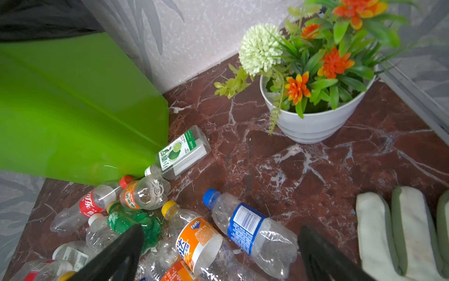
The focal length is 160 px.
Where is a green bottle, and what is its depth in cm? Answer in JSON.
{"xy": [122, 219], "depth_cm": 30.7}
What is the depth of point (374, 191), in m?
0.218
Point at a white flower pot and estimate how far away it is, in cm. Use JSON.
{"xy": [309, 130], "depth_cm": 21.3}
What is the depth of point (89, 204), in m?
0.375
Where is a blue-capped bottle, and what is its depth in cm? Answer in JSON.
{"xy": [267, 240], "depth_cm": 20.1}
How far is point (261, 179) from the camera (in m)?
0.289
